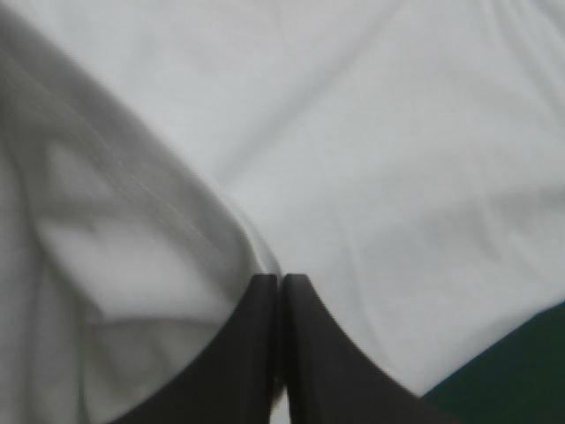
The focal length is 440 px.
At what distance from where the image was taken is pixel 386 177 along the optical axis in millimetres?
221

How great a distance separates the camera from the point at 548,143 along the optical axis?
0.278m

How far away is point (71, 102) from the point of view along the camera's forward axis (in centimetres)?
15.8

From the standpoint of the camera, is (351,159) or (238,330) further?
(351,159)

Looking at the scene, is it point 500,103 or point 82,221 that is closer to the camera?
point 82,221

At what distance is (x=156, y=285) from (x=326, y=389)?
0.105 meters

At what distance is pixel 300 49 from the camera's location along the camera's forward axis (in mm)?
204

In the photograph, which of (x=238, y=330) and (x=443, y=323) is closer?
(x=238, y=330)

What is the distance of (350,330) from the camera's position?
207 mm

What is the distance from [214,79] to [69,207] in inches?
3.01

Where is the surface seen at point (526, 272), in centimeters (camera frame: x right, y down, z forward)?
(14.7, 4.9, 26.2)

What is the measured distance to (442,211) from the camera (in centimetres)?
23.6

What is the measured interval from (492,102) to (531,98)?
3.6 cm

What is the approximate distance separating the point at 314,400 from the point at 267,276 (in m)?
0.052

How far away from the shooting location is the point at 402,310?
22.0cm

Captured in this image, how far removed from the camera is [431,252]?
0.756 feet

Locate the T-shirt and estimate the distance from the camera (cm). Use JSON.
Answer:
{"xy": [371, 132], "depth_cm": 21.9}

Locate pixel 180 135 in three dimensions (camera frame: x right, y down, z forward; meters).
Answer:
(-0.040, -0.022, 0.176)
